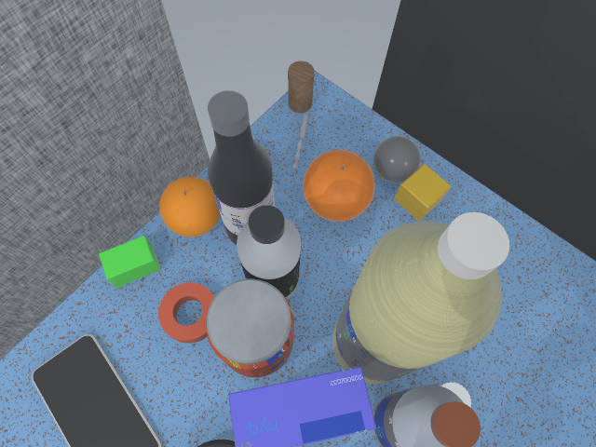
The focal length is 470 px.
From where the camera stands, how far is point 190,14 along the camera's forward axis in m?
1.811

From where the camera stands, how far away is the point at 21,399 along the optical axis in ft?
1.586

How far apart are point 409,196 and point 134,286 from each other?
33.2 centimetres

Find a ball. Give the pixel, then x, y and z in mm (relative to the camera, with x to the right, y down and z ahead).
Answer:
(397,158), at (115, -75, 542)

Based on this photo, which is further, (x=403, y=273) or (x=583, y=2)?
(x=583, y=2)

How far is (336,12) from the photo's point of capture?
71.96 inches

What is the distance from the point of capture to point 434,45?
0.815 meters

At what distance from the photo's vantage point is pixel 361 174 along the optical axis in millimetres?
512

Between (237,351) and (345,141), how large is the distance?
12.79 inches

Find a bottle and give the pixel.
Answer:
[423,296]

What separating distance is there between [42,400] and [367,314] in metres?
0.378

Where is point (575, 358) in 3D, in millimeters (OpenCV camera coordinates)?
(303, 146, 509)

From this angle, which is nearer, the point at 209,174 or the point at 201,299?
the point at 209,174

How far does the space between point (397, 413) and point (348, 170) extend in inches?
9.86

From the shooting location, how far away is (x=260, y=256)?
407 mm

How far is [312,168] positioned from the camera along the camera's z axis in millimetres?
523

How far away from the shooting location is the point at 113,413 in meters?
0.472

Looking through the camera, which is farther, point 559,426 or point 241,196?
point 559,426

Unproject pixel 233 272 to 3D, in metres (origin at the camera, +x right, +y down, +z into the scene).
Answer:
(-0.075, 0.056, 0.540)
